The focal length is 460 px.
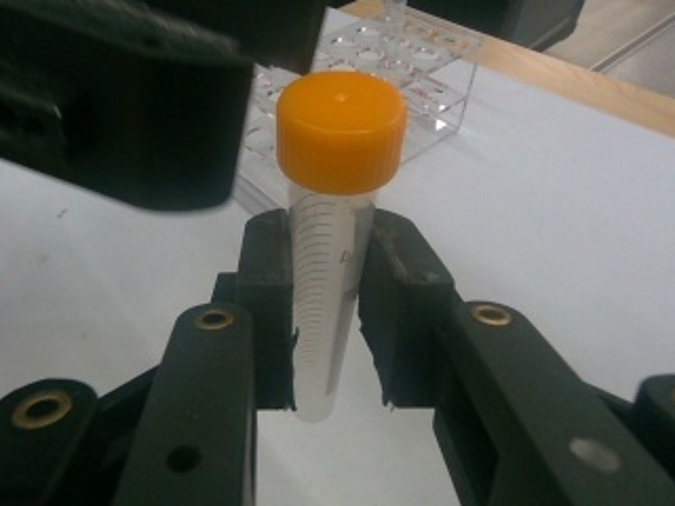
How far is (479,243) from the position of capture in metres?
0.285

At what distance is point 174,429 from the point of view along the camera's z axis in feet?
0.158

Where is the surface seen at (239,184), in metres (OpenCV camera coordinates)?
(-0.069, -0.048, 0.315)

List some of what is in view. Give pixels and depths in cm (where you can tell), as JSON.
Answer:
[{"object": "orange cap", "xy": [342, 129], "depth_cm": 6.1}, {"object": "clear tube", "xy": [330, 285]}]

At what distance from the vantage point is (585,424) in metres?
0.052

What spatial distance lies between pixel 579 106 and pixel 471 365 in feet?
1.272

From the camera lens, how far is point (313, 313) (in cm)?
9.0

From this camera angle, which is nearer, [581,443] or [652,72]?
[581,443]

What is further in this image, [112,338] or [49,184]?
[49,184]

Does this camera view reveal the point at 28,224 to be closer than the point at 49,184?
Yes

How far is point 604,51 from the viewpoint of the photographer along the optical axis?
1.943 m

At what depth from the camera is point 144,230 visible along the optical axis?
0.284 m

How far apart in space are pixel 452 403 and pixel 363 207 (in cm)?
3.4

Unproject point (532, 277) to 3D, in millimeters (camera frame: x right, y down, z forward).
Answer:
(109, 14, 269)

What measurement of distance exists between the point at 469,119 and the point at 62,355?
1.074 ft

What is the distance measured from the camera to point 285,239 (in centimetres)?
8.3

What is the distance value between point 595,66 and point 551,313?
198.0 centimetres

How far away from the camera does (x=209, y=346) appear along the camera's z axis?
6.1cm
